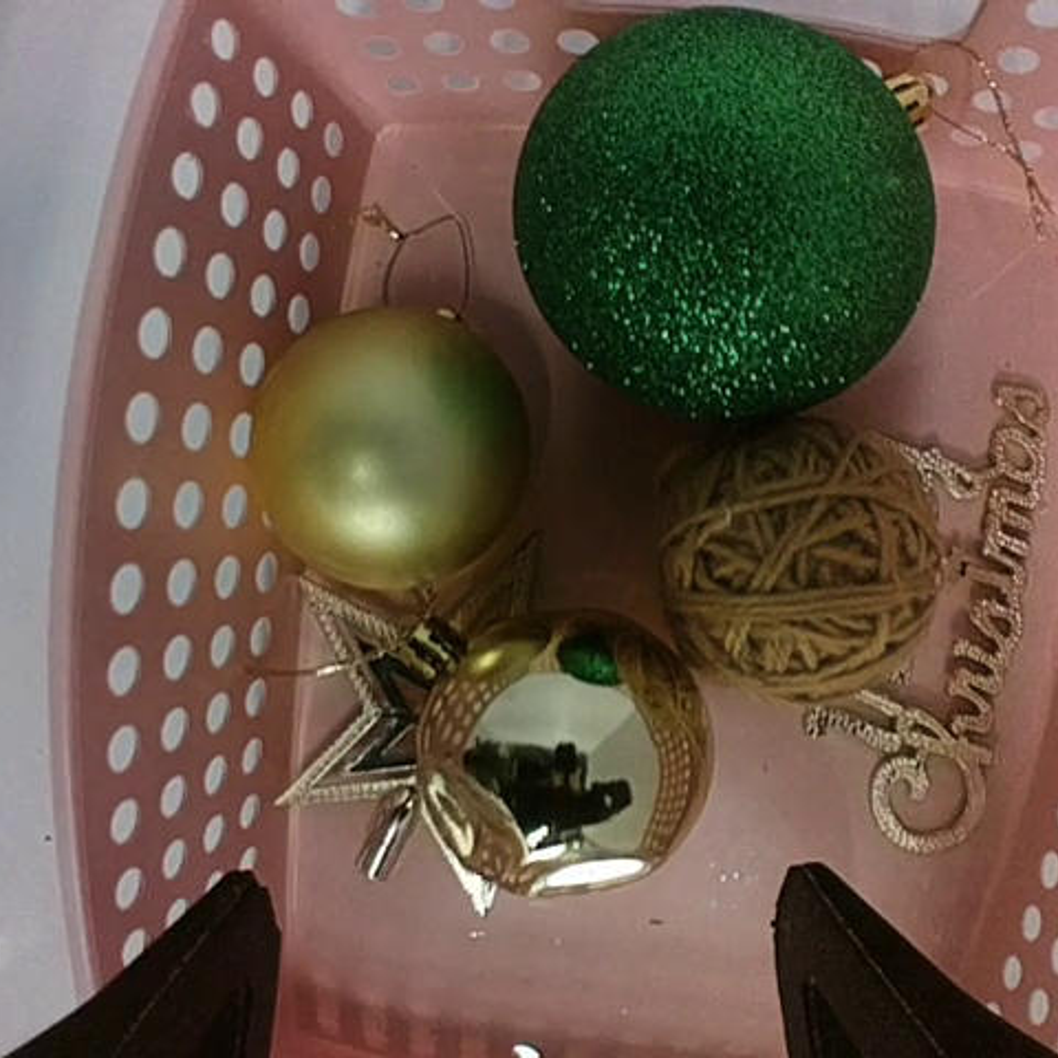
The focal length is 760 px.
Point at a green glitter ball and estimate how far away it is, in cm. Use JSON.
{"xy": [726, 192], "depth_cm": 9.9}
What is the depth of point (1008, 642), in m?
0.16
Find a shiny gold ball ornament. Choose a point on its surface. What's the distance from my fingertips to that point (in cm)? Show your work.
Where the fingertips would meet: at (526, 916), depth: about 9.3 cm
Shiny gold ball ornament: at (386, 461), depth: about 13.6 cm
Forward = object depth - fingertip depth = 13.6 - 9.3 = 4.3 cm
Right of the fingertips: about -2.6 cm
Down from the fingertips: about -6.5 cm
Distance = sqrt(forward^2 + right^2 + down^2) = sqrt(4.3^2 + (-2.6)^2 + (-6.5)^2) = 8.2 cm
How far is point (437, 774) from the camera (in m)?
0.13
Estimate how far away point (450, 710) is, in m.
0.13
